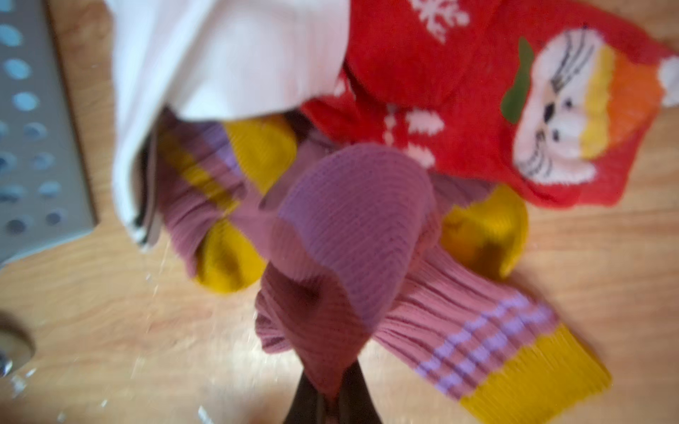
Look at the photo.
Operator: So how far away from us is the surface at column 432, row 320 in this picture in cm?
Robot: It's 13.5 cm away.
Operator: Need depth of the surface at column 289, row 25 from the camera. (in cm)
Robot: Somewhere near 6.5 cm.
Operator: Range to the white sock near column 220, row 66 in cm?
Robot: 6.3 cm, roughly.
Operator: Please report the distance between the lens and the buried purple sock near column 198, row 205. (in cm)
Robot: 12.1 cm from the camera.
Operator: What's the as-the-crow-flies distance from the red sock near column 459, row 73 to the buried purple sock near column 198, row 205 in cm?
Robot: It comes to 12.8 cm.
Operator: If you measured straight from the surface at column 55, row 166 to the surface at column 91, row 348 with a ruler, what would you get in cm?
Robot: I get 13.5 cm.
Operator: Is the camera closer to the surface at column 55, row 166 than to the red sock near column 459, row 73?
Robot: no
